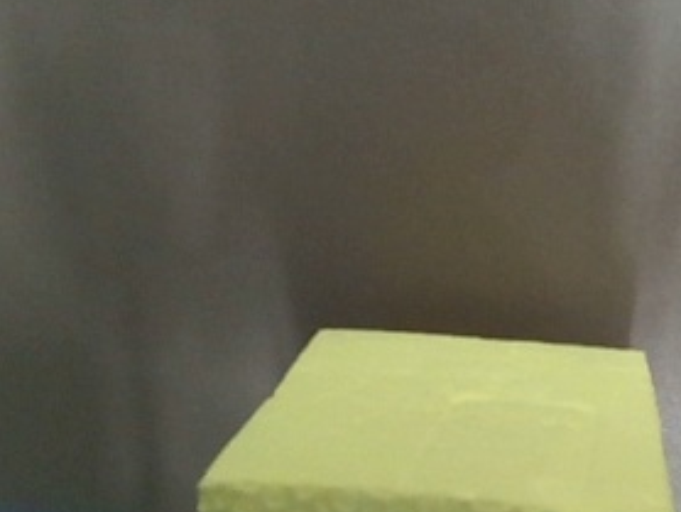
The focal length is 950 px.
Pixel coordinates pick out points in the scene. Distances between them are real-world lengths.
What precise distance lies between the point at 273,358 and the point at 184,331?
1.9 centimetres

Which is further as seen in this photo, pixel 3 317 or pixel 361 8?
pixel 3 317

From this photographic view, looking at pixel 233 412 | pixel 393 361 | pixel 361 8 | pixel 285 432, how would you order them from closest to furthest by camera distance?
pixel 285 432, pixel 393 361, pixel 361 8, pixel 233 412

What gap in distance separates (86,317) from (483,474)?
0.114 metres

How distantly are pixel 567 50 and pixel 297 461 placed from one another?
3.51 inches

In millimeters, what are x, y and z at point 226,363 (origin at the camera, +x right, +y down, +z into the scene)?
(-22, 22, 201)

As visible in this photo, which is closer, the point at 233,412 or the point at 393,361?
the point at 393,361

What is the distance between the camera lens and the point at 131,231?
0.652ft

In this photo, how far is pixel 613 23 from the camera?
0.162 m

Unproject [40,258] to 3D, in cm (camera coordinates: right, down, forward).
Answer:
(-5.9, 0.1, 20.6)

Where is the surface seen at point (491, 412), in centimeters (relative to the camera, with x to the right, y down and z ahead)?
(2.2, 2.3, 13.5)

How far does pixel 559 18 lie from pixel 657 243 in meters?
0.045

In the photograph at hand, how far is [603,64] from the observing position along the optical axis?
164 mm

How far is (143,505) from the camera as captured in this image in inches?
8.42

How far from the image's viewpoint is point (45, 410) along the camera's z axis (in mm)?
215

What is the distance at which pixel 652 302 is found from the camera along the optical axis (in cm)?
17.3

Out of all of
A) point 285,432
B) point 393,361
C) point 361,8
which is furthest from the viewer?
point 361,8

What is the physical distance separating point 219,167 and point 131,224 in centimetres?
2.2

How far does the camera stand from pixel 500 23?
0.551ft

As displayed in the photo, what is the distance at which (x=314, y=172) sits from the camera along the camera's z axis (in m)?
0.185

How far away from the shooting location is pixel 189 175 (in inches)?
7.56

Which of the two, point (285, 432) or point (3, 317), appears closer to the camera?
point (285, 432)

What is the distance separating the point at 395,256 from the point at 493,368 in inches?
1.63
